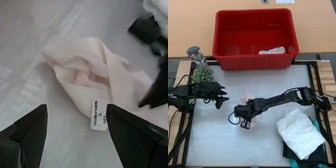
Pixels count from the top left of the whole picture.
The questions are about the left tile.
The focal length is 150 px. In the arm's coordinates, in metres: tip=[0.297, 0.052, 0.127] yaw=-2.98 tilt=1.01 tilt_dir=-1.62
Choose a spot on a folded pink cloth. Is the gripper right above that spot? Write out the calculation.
Folded pink cloth: at (94, 76)
Going straight down, the gripper lands at: (42, 149)
Error right in the image ≈ 0.081 m
Error up in the image ≈ 0.128 m
Image right, in the arm's axes = (cos(yaw), sin(yaw)) = (cos(-2.98), sin(-2.98)) = (-0.987, -0.161)
Image up, in the arm's axes = (-sin(yaw), cos(yaw)) = (0.161, -0.987)
Move = error right × image right + error up × image up = 0.081 × (-0.987, -0.161) + 0.128 × (0.161, -0.987) = (-0.059, -0.139) m
New position = tip + move = (0.297, 0.052) + (-0.059, -0.139) = (0.238, -0.087) m
Length of the move = √((-0.059)² + (-0.139)²) = 0.151 m
Lined up (within 0.02 m)? 0.151 ≥ 0.02, so no
